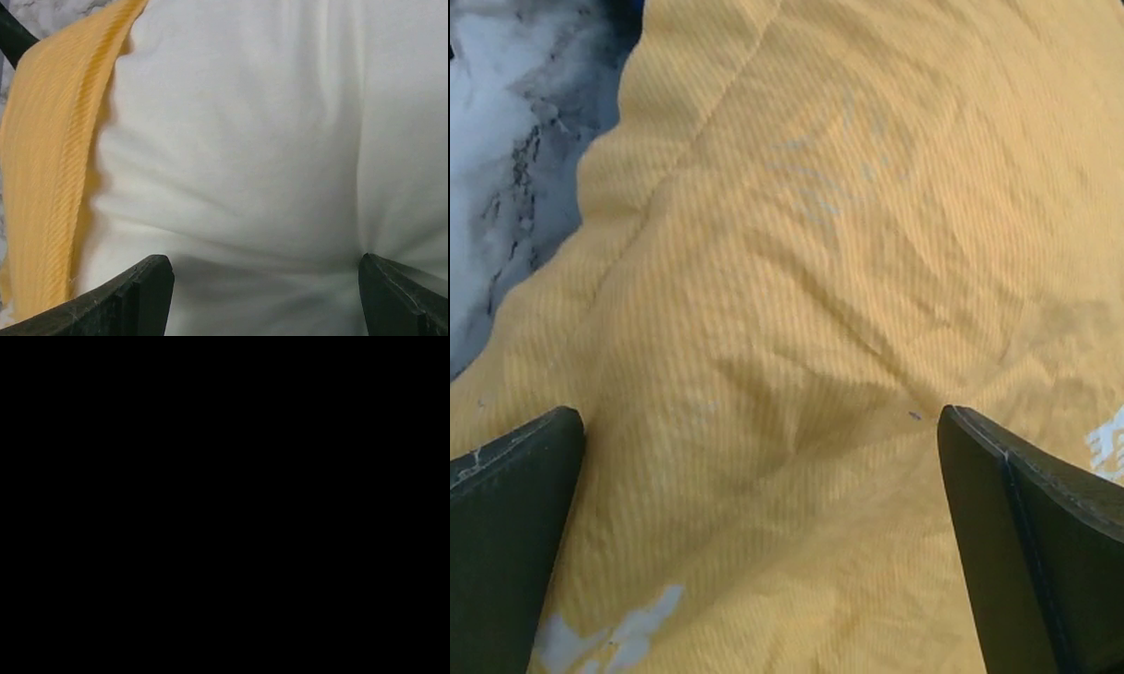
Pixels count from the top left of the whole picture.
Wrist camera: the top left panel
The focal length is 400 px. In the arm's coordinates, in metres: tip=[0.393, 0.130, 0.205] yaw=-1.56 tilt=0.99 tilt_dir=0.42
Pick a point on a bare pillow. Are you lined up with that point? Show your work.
Bare pillow: at (329, 136)
Going straight down, the gripper lands at: (265, 263)
Offset right in the image ≈ 0.027 m
Offset up in the image ≈ 0.045 m
Image right, in the arm's axes = (cos(yaw), sin(yaw)) = (cos(-1.56), sin(-1.56)) = (0.011, -1.000)
Image up, in the arm's axes = (-sin(yaw), cos(yaw)) = (1.000, 0.011)
Move = offset right × image right + offset up × image up = 0.027 × (0.011, -1.000) + 0.045 × (1.000, 0.011) = (0.045, -0.027) m
Goal = tip + move = (0.393, 0.130) + (0.045, -0.027) = (0.438, 0.103) m
Distance to move = √(0.045² + (-0.027)²) = 0.052 m
Lined up (within 0.02 m)? 0.052 ≥ 0.02, so no
